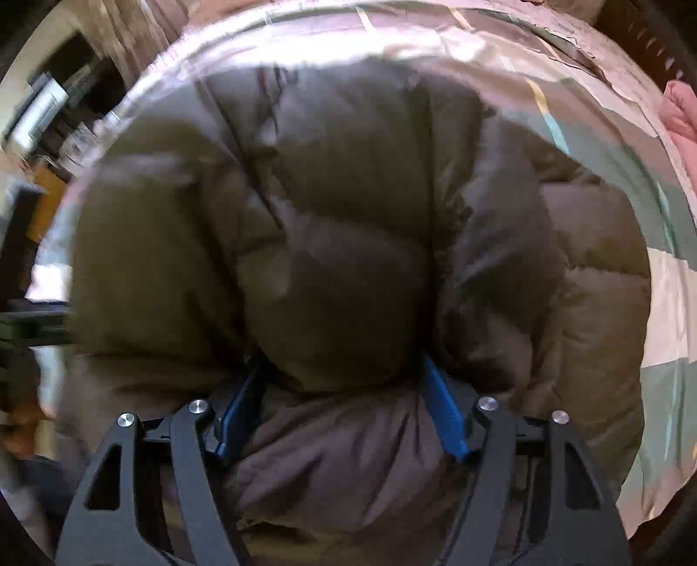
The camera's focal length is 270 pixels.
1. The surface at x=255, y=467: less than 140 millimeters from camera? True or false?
True.
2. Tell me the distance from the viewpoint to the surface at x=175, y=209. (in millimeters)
Roughly 66 millimeters from the viewpoint.
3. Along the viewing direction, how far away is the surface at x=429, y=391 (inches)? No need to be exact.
Close to 3 inches.
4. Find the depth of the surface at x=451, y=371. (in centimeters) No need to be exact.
It's roughly 9 centimeters from the lens.
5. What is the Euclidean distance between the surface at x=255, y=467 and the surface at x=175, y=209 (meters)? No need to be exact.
The distance is about 0.08 meters.
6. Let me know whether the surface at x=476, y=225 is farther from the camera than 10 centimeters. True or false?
False.
